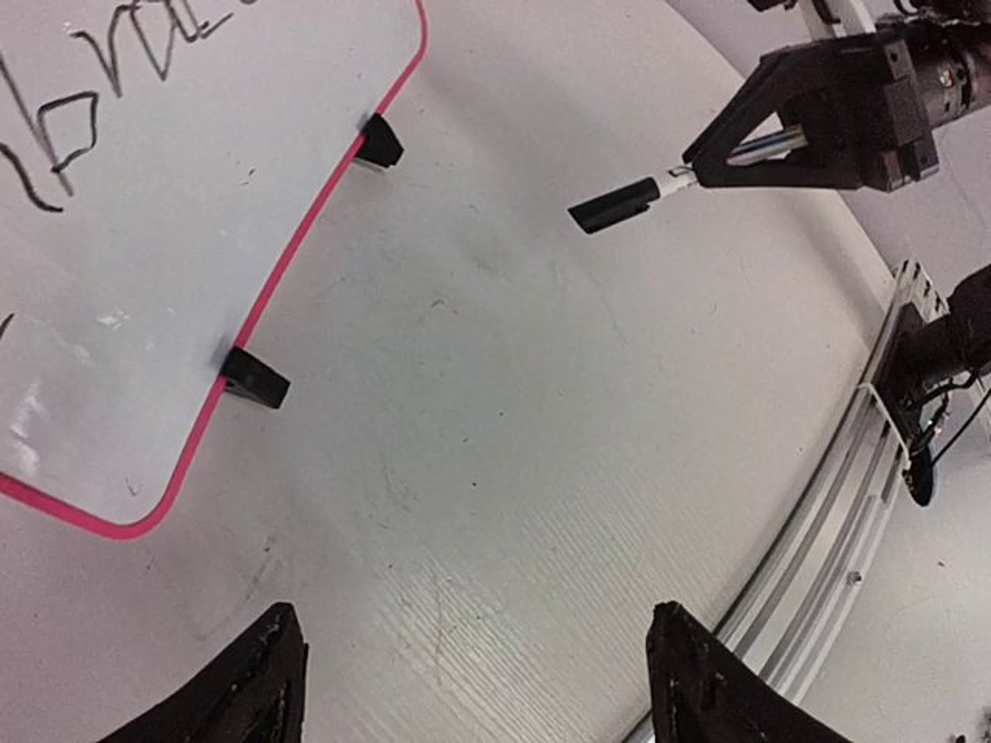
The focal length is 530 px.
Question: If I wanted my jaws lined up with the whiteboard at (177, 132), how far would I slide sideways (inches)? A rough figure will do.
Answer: left: 4

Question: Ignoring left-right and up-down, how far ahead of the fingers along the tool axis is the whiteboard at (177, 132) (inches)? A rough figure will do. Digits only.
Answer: 4

